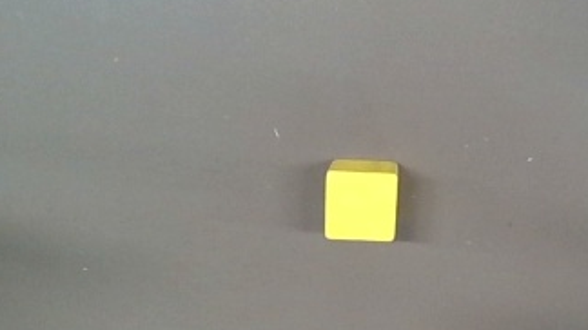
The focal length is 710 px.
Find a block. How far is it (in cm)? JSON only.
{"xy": [360, 202], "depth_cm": 49.1}
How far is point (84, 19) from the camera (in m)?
0.514
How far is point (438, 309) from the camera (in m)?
0.565
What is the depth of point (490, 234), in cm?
54.6
